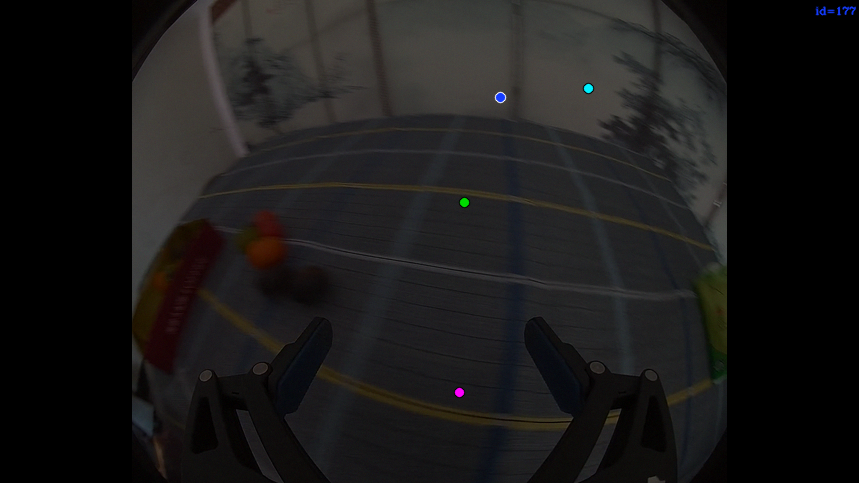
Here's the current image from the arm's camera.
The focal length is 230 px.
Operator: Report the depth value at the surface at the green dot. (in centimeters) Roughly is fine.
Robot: 25
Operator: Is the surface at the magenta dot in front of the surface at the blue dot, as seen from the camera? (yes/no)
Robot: Yes
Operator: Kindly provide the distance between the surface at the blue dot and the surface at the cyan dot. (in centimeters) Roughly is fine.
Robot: 33
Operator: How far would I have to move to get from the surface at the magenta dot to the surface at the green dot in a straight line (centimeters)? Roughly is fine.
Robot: 19
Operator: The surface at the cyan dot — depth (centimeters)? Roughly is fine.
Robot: 46
